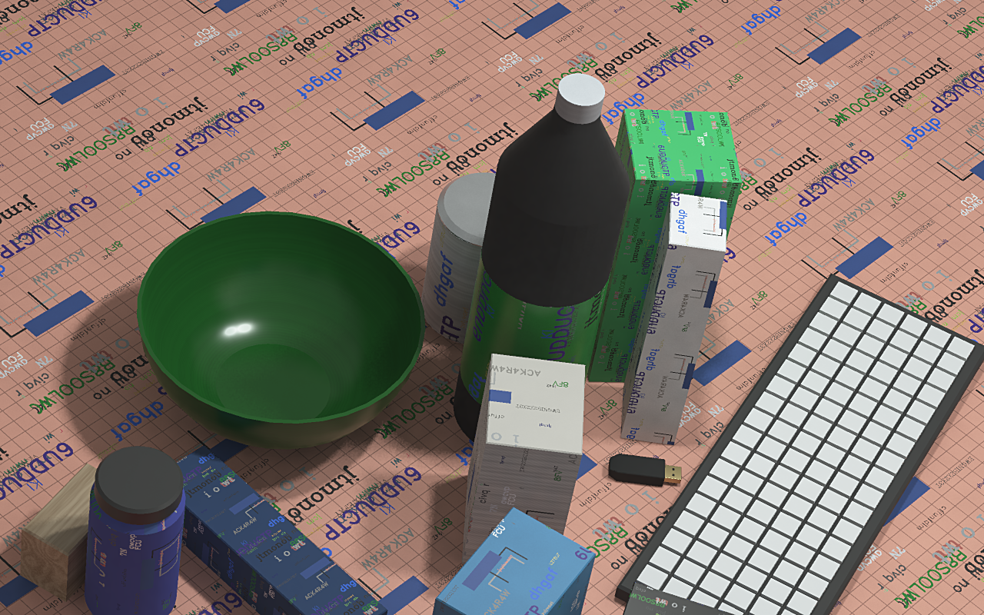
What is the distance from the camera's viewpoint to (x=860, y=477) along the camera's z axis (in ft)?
7.07

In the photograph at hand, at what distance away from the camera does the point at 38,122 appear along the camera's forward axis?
2.31 meters

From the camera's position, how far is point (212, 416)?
6.717 feet

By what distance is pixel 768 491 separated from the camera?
213.3 cm

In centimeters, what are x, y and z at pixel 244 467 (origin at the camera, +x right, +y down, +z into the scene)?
(-16.9, 10.9, 210.8)

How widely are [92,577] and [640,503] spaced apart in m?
0.40

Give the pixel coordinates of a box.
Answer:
(673, 317)

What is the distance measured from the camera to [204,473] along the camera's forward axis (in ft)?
6.72

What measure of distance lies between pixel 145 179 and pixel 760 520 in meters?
0.53

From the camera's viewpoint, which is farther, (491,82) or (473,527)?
(491,82)

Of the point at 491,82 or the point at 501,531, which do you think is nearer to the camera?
the point at 501,531

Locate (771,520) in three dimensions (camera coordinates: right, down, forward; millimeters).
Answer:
(193, 147, 2119)

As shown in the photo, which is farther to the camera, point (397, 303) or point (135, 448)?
point (397, 303)

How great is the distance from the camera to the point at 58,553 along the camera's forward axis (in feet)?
6.49

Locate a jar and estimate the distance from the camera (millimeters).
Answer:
(134, 533), 1922 millimeters

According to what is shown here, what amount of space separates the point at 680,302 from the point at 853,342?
224 mm

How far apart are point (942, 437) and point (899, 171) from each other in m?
0.27

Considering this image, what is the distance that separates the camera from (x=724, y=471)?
84.25 inches

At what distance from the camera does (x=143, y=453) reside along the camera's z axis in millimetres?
1942
